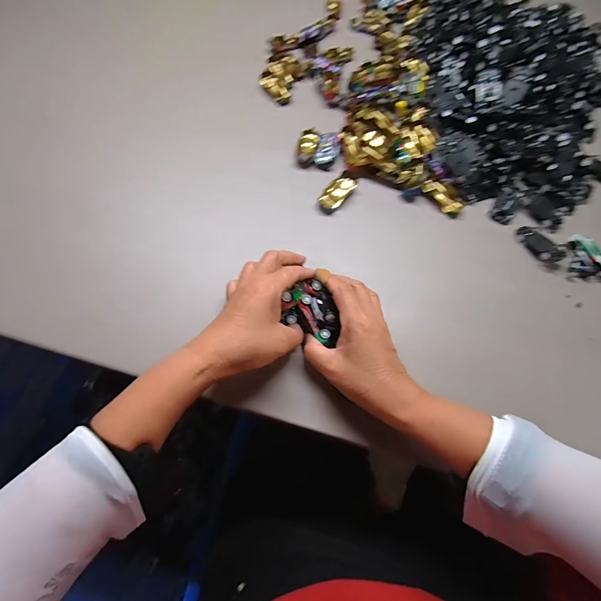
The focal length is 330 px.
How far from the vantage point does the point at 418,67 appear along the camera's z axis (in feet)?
1.902

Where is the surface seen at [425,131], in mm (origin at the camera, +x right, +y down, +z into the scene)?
(192, -260, 509)

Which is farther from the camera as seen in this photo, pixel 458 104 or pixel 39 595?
pixel 458 104

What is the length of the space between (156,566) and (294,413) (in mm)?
757

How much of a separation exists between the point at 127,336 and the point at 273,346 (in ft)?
1.637

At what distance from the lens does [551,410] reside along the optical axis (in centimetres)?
54.4

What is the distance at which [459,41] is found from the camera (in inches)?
20.74

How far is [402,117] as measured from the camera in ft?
1.691

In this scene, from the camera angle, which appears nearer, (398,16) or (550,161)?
(550,161)

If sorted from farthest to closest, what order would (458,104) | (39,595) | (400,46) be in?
1. (400,46)
2. (458,104)
3. (39,595)

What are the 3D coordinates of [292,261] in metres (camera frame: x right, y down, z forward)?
(-0.009, -0.042, 0.356)

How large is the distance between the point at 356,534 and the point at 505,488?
38.0cm

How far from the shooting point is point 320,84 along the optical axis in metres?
0.533

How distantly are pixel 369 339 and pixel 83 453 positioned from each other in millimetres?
224

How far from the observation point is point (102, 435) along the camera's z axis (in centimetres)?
22.7

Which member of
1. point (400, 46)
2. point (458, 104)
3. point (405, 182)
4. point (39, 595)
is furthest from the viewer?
point (400, 46)

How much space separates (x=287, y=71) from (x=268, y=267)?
43.7 cm

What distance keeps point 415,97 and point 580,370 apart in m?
0.494

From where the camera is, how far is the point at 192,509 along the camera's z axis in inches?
34.08

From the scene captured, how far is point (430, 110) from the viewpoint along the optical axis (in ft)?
1.714

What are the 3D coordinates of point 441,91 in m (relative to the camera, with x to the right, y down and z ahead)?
(0.225, -0.334, 0.530)

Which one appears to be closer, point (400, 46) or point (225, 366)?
point (225, 366)

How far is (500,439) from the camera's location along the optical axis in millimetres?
240
